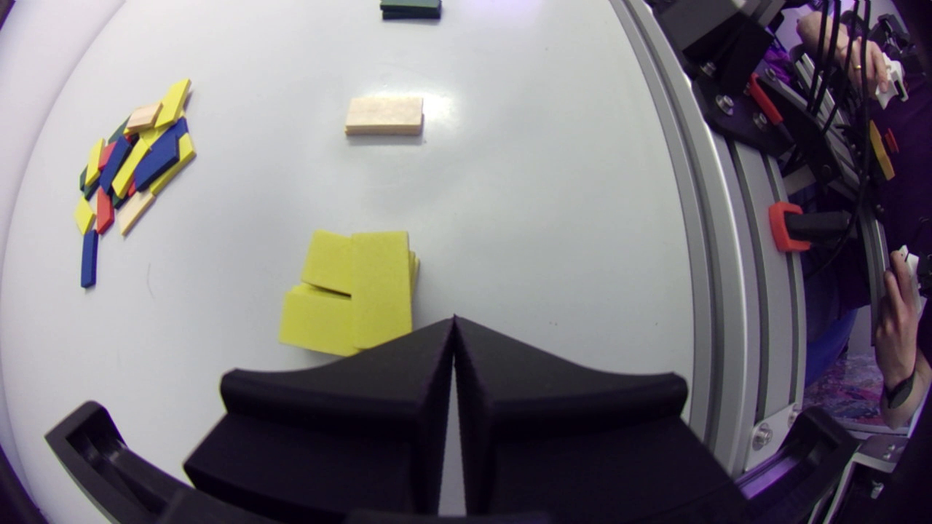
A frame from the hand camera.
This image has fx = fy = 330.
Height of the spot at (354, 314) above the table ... 1 inch
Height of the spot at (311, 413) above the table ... 4 inches
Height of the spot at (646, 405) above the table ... 4 inches
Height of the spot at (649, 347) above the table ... 0 inches
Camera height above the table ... 6 inches
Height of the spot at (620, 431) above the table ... 4 inches
